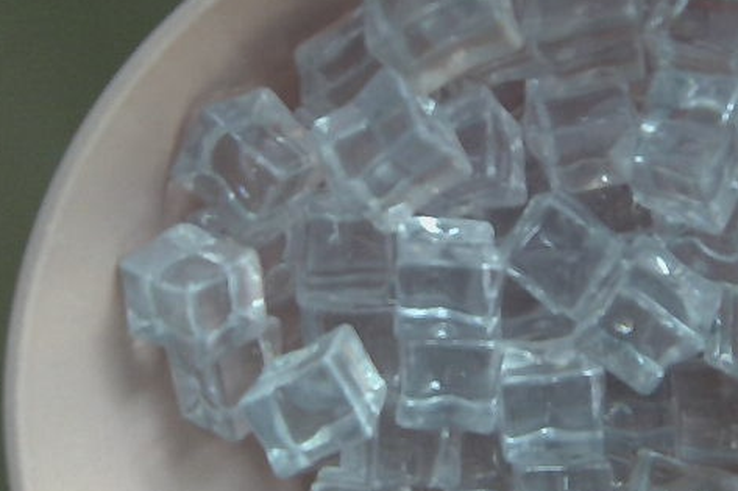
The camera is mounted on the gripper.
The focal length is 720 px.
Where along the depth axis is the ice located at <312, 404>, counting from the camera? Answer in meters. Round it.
0.16
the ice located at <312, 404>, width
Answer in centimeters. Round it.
3
